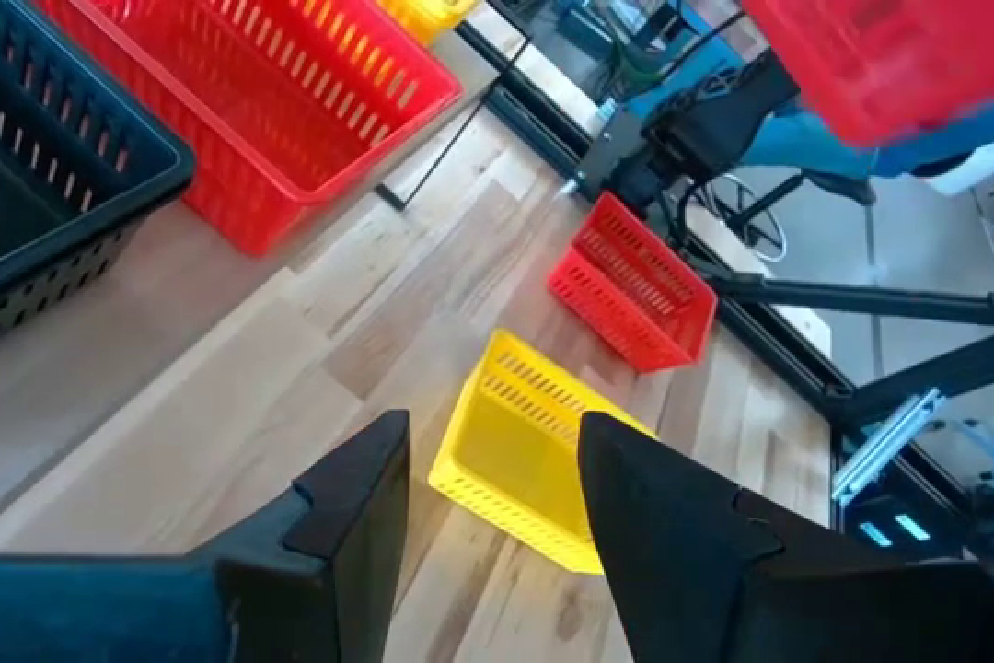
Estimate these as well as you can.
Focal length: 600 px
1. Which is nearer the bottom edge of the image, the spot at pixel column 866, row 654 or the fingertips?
the spot at pixel column 866, row 654
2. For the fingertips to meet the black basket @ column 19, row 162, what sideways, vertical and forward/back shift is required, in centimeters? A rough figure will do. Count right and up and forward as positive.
[-15, 4, 10]
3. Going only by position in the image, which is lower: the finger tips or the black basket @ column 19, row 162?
the finger tips
